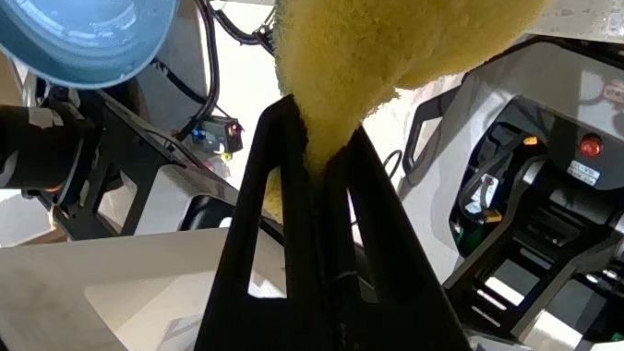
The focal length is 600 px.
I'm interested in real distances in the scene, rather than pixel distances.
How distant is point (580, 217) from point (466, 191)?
0.183m

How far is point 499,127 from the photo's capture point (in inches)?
39.02

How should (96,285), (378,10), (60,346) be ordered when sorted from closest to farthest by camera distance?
(378,10) → (60,346) → (96,285)

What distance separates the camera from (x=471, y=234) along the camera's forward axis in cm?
109.0

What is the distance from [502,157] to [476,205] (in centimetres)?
10.5

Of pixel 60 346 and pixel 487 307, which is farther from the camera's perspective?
pixel 487 307

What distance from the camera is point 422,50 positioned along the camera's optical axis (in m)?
0.110

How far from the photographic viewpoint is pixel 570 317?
107.5 centimetres

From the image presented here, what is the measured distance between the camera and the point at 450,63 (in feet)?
0.378

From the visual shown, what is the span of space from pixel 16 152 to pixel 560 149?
29.80 inches

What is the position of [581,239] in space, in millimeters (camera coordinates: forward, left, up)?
(947, -402, -95)

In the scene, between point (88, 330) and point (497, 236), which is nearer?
point (88, 330)

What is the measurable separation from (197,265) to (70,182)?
278 mm

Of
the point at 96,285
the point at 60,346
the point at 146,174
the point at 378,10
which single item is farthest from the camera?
the point at 146,174

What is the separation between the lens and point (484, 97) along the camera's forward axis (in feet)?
3.216

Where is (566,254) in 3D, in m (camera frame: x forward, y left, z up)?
(0.930, -0.373, -0.115)

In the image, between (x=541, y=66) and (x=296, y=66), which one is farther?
(x=541, y=66)

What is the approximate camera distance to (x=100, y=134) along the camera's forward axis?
594 millimetres

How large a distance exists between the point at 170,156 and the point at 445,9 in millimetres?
461

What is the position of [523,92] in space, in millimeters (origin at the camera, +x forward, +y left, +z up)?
(933, -318, 127)

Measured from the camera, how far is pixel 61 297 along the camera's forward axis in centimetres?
29.2

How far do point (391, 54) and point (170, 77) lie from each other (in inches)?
78.06

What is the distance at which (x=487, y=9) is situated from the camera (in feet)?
0.370
